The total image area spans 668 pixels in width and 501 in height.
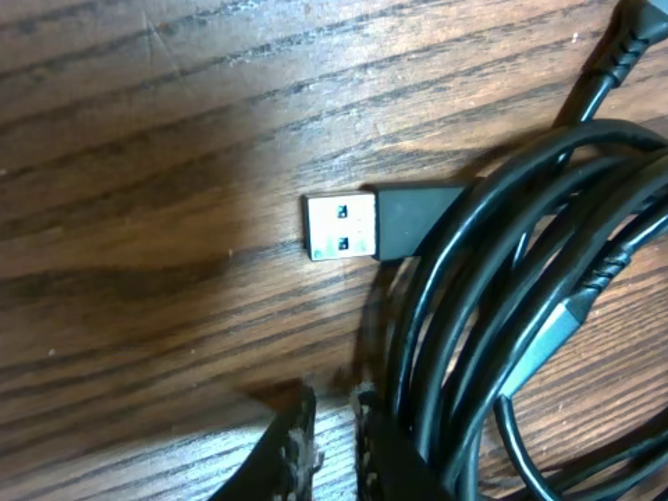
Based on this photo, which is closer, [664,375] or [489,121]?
[489,121]

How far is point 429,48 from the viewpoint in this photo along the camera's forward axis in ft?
0.278

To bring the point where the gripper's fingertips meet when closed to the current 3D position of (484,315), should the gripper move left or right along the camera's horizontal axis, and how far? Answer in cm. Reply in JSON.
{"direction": "right", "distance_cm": 2.9}

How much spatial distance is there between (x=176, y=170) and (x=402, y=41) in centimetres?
4.7

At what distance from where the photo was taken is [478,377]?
0.086m

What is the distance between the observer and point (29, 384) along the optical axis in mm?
79

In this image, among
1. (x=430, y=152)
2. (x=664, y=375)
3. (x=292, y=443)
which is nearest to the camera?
(x=292, y=443)

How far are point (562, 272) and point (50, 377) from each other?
9.5 cm

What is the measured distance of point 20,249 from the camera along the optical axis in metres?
0.073

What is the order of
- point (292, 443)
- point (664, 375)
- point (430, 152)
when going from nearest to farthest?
point (292, 443)
point (430, 152)
point (664, 375)

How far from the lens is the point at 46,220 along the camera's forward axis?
0.239 feet

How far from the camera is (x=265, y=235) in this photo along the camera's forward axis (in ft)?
0.279

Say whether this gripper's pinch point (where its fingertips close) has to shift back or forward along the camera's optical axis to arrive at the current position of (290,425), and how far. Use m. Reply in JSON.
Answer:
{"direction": "back", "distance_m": 0.021}

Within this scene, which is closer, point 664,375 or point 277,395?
point 277,395

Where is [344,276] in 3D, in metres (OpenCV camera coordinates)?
(0.002, 0.005, 0.093)

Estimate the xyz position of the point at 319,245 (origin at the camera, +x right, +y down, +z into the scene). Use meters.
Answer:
(-0.003, -0.001, 0.087)

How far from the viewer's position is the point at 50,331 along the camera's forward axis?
7.8 centimetres

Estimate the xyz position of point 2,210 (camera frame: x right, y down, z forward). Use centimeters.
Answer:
(-5.2, -0.6, 7.1)

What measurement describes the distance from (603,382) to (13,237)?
0.147m

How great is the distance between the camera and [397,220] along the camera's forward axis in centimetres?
8.8

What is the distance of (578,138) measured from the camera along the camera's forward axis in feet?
0.296

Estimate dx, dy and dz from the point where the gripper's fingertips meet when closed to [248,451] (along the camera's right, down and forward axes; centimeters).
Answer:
(-1.9, 0.9, 0.2)

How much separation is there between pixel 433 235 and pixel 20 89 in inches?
2.87

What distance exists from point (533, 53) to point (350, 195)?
4.9 centimetres

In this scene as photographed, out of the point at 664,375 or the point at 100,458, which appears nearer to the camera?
the point at 100,458

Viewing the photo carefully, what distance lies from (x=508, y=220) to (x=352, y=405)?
0.053 metres

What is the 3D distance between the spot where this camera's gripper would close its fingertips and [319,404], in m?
0.006
